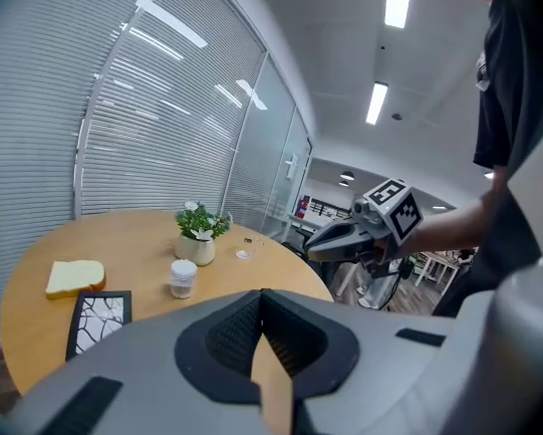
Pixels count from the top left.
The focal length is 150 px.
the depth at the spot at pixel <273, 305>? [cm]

9.2 cm.

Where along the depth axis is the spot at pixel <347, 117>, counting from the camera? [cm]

286.3 cm.

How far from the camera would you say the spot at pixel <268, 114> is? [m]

1.533 m.

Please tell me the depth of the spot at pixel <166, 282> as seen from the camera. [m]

0.307 m.

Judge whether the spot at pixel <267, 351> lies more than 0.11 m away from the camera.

Yes.

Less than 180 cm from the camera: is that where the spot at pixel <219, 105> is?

Yes.

